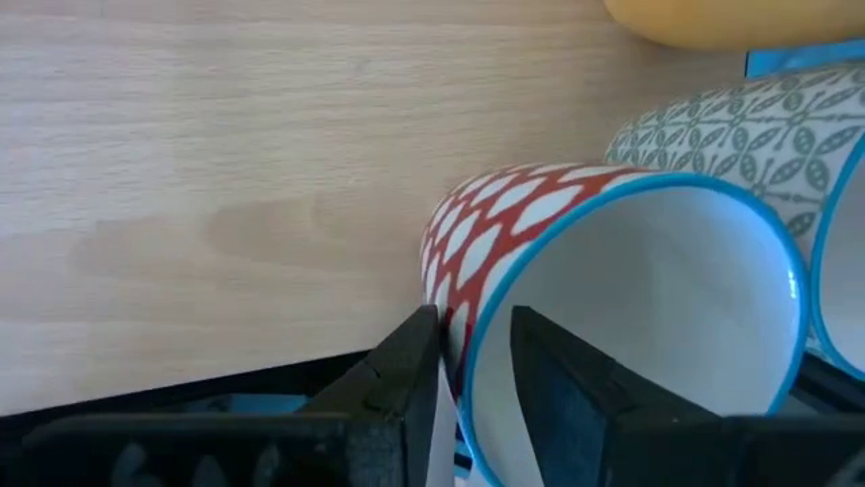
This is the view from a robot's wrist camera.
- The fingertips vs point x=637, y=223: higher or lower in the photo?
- Lower.
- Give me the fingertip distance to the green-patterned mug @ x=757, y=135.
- 9.4 cm.
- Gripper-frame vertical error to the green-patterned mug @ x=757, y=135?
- Up: 4.3 cm.
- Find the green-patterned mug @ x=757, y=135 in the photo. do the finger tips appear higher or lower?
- Lower.
